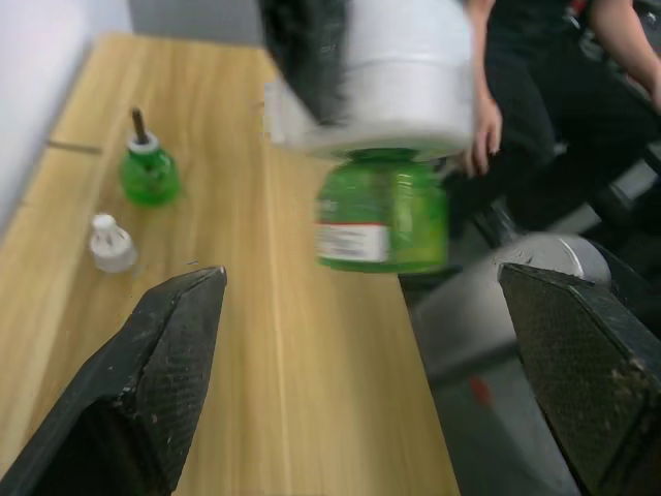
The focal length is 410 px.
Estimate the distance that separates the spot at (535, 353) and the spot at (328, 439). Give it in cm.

21.0 cm

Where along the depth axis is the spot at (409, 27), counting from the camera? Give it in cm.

10.5 cm

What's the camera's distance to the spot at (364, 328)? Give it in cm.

31.4 cm

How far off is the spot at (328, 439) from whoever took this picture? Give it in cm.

26.3 cm

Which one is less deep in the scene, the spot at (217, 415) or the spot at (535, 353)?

the spot at (535, 353)

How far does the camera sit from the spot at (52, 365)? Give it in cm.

24.9 cm

